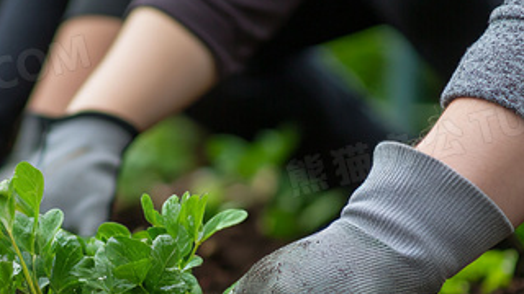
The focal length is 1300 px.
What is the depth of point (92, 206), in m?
0.984
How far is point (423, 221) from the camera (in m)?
0.759
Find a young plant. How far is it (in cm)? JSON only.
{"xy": [77, 281], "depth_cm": 73.5}
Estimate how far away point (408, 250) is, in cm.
75.7
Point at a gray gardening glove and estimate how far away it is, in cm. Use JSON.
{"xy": [349, 276], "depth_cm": 75.0}
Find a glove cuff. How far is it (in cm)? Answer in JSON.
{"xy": [424, 211], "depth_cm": 75.9}
